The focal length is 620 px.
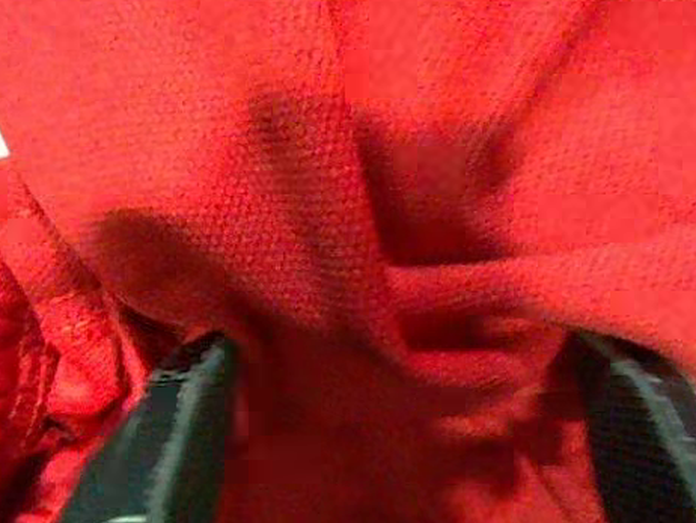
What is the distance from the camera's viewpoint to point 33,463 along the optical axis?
11.5 centimetres

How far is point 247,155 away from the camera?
7.8 centimetres

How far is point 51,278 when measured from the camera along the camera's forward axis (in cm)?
10.1

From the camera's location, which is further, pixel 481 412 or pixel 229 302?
pixel 481 412

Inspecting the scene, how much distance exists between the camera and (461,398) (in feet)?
0.339

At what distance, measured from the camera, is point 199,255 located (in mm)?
81

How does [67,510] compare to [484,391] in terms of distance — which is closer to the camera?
[67,510]

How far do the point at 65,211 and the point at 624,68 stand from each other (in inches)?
3.22

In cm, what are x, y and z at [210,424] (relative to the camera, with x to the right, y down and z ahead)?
(-1.9, 2.3, 8.4)

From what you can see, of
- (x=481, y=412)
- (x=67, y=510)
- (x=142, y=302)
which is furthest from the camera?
(x=481, y=412)

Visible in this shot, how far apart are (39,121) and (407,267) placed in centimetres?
5.7

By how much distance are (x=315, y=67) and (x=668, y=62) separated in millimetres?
51

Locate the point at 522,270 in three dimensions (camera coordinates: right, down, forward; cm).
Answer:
(2.3, 0.1, 8.2)

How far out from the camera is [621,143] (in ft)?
0.285

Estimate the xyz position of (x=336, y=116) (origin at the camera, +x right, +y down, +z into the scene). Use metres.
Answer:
(-0.001, -0.017, 0.074)

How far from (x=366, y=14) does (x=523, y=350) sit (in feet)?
0.181

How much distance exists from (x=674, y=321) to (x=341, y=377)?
4.9cm

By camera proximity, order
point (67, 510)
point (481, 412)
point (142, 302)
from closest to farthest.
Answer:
point (67, 510), point (142, 302), point (481, 412)

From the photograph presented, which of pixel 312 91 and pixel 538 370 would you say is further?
pixel 538 370

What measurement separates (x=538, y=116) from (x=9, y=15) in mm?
76

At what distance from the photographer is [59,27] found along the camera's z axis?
0.274 ft

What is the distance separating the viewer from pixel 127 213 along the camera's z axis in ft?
0.273

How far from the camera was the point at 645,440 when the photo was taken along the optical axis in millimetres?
80
